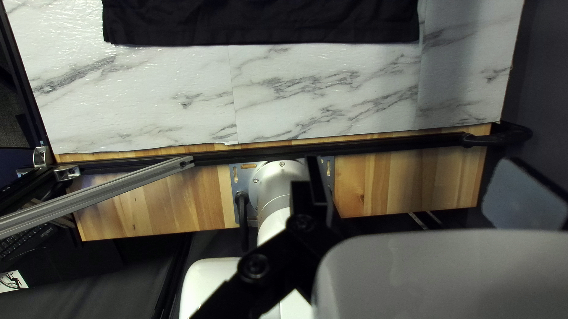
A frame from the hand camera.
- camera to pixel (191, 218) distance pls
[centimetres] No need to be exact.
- 59 centimetres.
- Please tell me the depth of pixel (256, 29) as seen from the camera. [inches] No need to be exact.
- 19 inches.
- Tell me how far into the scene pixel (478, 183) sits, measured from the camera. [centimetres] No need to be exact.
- 59 centimetres.
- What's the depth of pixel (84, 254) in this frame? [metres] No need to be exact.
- 0.81 metres.
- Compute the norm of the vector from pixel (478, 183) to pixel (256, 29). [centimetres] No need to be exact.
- 50 centimetres.
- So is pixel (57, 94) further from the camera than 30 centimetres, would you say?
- Yes.
